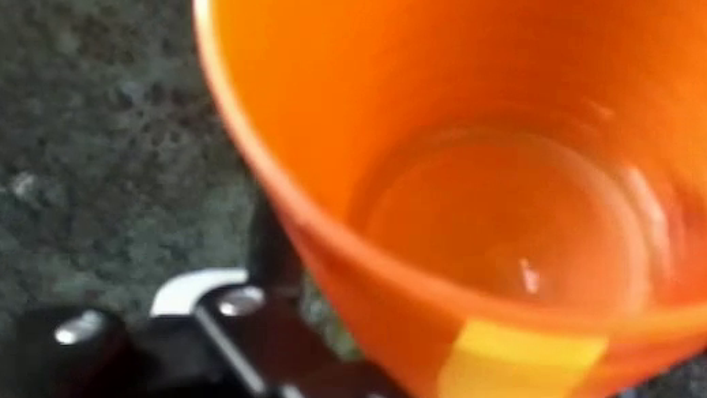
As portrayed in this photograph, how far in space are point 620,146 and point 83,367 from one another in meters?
0.100

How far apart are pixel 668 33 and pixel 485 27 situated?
0.094 ft

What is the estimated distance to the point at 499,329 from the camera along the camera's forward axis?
94 millimetres

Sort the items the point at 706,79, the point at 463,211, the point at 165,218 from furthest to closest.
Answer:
the point at 165,218 → the point at 463,211 → the point at 706,79

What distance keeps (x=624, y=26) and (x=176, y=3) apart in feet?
0.319

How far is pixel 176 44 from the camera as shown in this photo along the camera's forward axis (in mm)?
211

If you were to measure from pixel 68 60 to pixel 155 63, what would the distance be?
1.9cm

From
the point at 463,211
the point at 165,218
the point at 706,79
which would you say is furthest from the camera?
the point at 165,218

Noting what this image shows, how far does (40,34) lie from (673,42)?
5.07 inches

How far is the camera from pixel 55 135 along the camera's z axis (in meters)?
0.219

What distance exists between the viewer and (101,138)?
22.1 cm

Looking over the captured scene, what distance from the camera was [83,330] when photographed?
0.115 m

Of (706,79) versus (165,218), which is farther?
(165,218)

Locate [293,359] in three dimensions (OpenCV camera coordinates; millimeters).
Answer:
(-7, 17, 110)

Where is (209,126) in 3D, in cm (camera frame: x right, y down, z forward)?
(-3.2, -1.6, 22.2)

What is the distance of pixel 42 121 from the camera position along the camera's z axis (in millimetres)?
217

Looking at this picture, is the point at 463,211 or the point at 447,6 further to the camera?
the point at 463,211

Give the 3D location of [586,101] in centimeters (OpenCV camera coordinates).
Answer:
(3.9, -1.6, 16.8)

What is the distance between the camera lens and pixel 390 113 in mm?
175

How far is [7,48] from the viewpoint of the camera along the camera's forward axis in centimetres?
20.8

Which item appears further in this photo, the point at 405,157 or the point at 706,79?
the point at 405,157

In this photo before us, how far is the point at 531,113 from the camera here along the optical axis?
0.579ft

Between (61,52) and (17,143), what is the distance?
25mm
